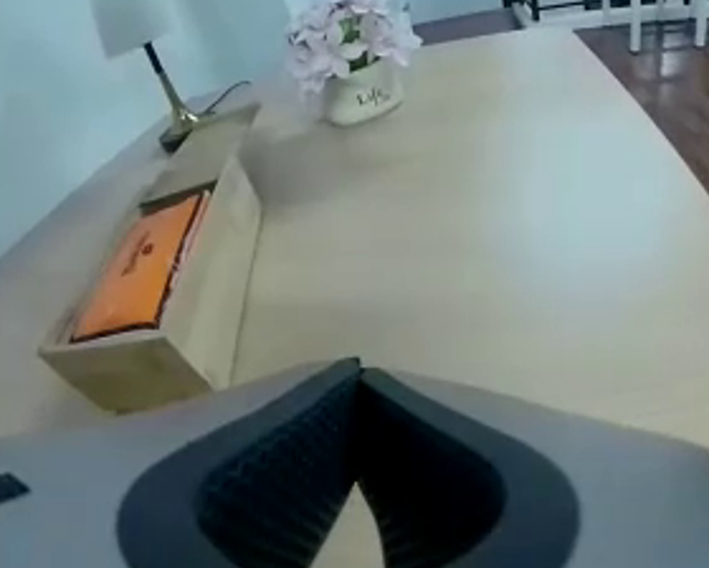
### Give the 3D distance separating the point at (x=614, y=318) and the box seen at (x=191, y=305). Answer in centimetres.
27.6 centimeters

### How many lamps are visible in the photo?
One lamp.

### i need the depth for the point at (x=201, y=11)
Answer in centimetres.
95.6 centimeters

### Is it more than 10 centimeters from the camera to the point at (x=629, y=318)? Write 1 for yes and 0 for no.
1

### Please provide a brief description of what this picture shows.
The picture shows a gripper facing a light wooden table that holds an open wooden box with an orange packet inside, a lamp, and pale pink flowers in a white pot.

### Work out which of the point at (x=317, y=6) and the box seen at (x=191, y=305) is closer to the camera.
the box seen at (x=191, y=305)

